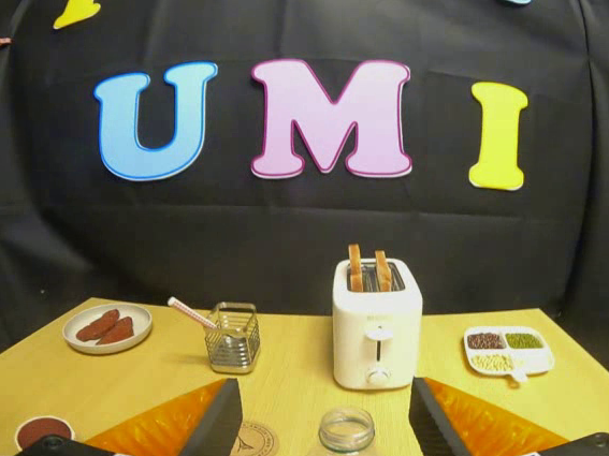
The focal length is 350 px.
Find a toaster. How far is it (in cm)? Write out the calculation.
Position in the image: (374, 313)
Opposite edges: (333, 322), (420, 322)
Apparent size = 420 − 333 = 87 px
Physical size ≈ 11.2 cm
Depth = focal length × physical size / apparent size = 350 × 11.2 / 87 = 45.1 cm
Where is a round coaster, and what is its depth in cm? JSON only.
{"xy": [255, 444], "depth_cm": 33.6}
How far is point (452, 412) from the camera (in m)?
0.108
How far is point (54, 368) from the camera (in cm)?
45.3
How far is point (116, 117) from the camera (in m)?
0.664
